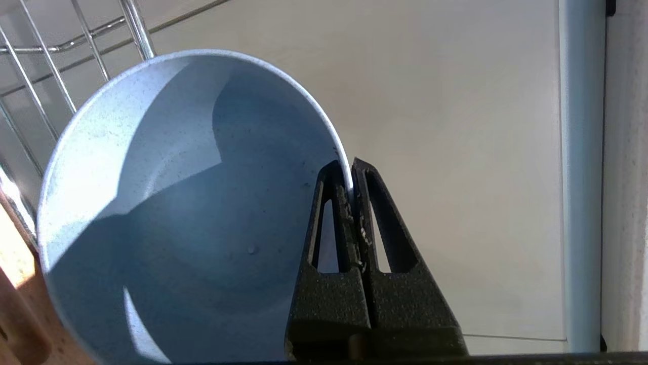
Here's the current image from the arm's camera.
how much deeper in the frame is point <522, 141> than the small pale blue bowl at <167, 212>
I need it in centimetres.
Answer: 4.7 cm.
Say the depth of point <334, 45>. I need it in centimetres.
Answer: 22.7 cm.
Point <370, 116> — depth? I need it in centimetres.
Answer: 24.2 cm.
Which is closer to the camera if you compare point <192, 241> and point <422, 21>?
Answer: Point <192, 241>.
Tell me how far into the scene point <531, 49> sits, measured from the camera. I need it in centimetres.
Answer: 19.4 cm.
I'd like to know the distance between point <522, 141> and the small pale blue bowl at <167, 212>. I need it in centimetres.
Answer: 22.5 cm.
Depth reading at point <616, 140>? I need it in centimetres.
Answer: 18.9 cm.
